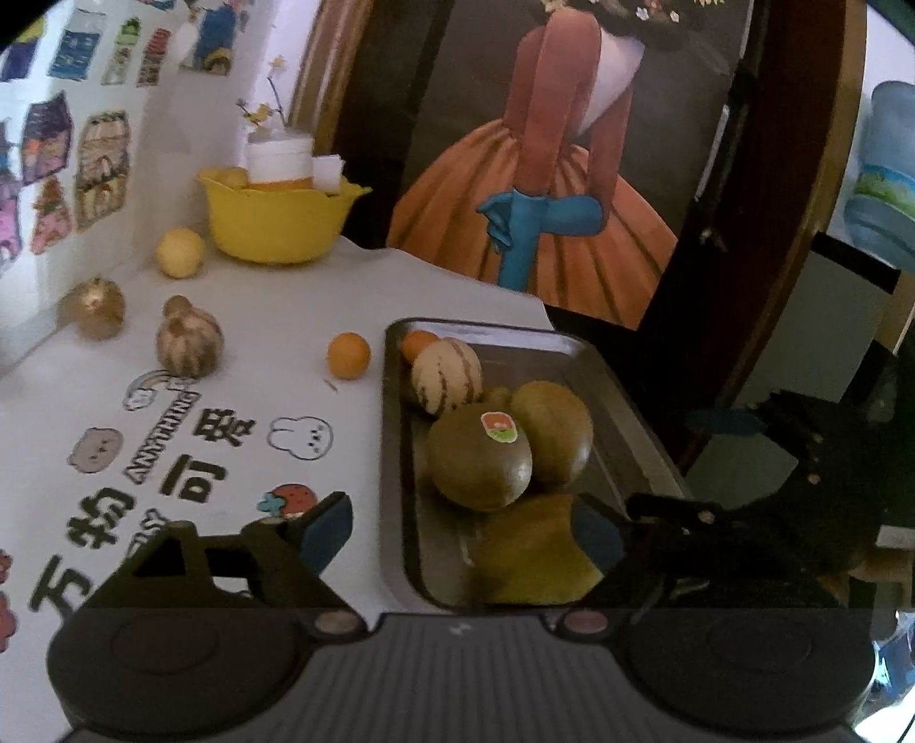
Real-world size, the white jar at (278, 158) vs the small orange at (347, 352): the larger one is the white jar.
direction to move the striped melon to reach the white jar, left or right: left
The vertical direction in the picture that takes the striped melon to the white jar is up.
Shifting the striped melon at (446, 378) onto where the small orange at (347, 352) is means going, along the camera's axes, 7 cm to the left, 2 cm up and 2 cm forward.
